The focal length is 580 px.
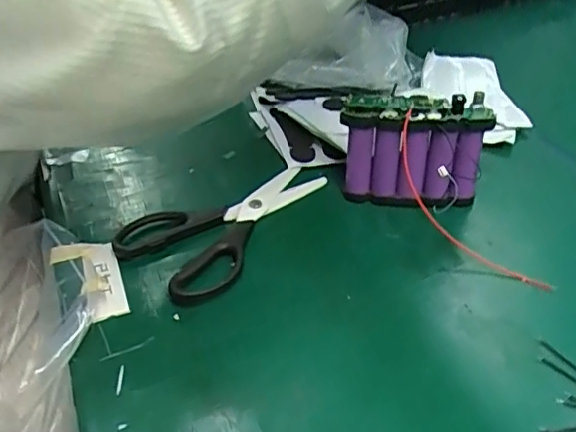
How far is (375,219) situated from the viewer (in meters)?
0.495

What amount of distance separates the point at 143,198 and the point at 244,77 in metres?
0.183

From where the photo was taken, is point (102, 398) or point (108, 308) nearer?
point (102, 398)

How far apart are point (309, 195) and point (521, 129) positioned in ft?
0.750

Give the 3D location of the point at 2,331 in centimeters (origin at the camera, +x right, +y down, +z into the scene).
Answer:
(-27.3, 11.1, 55.6)

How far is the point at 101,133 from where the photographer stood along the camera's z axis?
37.1cm

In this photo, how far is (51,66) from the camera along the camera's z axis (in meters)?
0.333

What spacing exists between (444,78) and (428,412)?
1.306 ft

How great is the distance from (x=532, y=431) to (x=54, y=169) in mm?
467

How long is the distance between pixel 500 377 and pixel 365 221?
0.181 m

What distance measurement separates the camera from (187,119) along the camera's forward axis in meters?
0.394

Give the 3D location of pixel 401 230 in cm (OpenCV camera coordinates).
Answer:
(9.4, 1.2, 48.7)

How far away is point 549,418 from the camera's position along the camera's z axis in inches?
13.09

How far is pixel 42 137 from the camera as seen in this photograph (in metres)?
0.367

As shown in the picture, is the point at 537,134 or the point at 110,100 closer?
the point at 110,100

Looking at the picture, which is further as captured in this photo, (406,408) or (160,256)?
(160,256)

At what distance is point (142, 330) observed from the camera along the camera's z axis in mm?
396

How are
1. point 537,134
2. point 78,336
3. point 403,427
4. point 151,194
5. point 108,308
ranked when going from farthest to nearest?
point 537,134, point 151,194, point 108,308, point 78,336, point 403,427

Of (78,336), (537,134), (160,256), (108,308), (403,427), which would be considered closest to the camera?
(403,427)

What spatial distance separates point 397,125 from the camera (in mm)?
461

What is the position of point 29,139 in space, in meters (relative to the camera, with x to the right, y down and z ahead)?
(-0.164, -0.048, 0.368)

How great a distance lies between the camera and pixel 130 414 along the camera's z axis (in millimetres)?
342

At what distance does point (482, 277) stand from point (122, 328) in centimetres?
26.5
